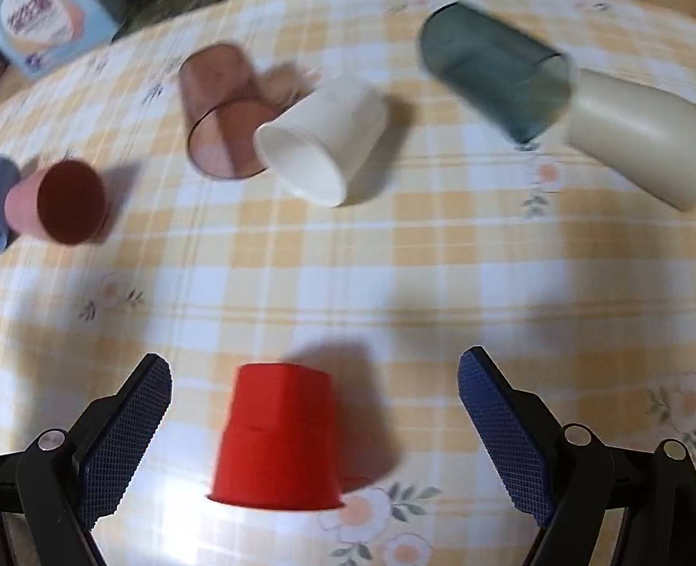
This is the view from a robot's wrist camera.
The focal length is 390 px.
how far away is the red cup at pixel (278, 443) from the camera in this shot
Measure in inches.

I'd say 6.0 in.

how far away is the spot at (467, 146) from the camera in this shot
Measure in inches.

I'd say 9.5 in.

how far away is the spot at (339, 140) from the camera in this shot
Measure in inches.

I'd say 7.9 in.

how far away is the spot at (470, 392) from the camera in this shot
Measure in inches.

I'd say 4.3 in.

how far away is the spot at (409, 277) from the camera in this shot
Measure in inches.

I'd say 8.7 in.

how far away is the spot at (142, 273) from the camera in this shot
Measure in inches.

I'd say 10.0 in.

